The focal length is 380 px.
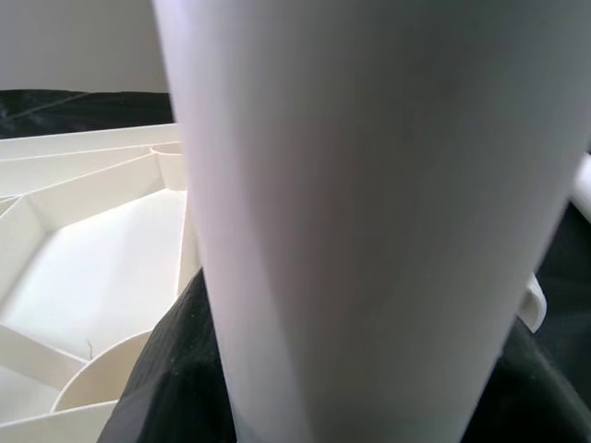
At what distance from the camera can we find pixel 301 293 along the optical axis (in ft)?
0.184

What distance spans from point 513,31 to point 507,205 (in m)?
0.021

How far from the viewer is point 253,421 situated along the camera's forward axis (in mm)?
63

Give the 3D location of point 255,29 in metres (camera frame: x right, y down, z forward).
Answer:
(-0.005, -0.022, 0.043)

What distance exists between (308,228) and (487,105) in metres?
0.026

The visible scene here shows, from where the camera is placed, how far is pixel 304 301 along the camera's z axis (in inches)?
2.23

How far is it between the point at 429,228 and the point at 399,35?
2.4 cm

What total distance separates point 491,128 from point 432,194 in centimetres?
1.0

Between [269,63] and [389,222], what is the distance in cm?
2.5

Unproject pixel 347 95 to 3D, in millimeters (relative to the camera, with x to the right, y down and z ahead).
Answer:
(6, -14, 44)

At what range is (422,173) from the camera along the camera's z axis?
46mm

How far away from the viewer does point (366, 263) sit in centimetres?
5.3

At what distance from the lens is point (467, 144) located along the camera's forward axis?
45 mm

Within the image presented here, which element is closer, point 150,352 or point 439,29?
point 439,29

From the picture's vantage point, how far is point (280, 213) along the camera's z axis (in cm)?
5.2

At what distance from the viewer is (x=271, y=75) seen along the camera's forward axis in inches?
1.76

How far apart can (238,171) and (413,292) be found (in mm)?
31

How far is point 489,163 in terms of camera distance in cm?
4.6

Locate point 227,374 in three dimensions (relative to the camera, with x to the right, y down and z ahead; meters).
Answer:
(-0.012, 0.027, 0.063)
